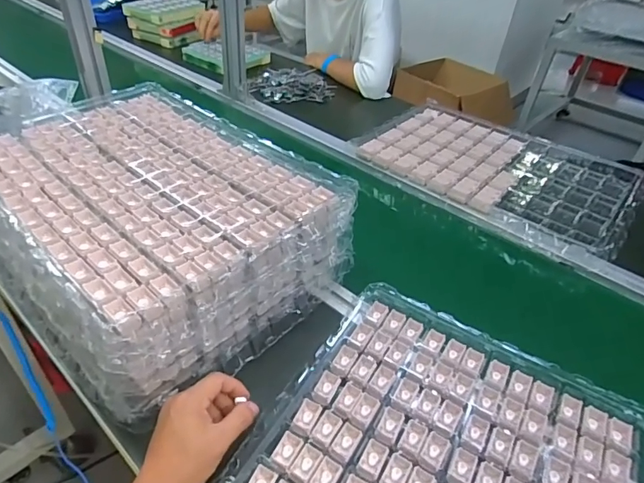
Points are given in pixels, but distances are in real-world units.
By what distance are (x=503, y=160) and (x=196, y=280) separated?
0.74 m

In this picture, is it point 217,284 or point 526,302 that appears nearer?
point 217,284

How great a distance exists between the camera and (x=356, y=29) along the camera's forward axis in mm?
1293

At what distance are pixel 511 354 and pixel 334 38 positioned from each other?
114.4 cm

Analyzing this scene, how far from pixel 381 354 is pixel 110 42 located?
136.3 centimetres

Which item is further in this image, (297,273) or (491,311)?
(491,311)

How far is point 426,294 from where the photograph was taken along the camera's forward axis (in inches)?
37.37

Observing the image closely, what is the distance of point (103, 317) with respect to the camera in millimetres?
399

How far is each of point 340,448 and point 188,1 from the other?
1.58 m

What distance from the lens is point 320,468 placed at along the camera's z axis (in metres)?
0.44

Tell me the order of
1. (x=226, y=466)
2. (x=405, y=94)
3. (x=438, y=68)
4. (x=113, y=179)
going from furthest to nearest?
1. (x=438, y=68)
2. (x=405, y=94)
3. (x=113, y=179)
4. (x=226, y=466)

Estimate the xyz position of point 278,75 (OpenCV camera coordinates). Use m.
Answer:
(-0.120, -0.450, 1.210)

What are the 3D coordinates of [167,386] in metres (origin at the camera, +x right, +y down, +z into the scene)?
(-0.165, 0.155, 0.469)

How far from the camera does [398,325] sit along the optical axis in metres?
0.58

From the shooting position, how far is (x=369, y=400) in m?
0.50

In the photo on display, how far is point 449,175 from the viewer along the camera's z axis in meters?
0.87

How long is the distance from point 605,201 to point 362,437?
68.6cm

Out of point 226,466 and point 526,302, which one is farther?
point 526,302

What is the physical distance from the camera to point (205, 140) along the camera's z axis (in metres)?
0.69

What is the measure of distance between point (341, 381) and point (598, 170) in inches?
29.59

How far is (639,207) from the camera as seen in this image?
2.812 ft

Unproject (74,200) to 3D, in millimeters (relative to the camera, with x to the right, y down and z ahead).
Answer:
(-314, -52, 551)

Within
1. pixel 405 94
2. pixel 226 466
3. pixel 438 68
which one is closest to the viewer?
pixel 226 466
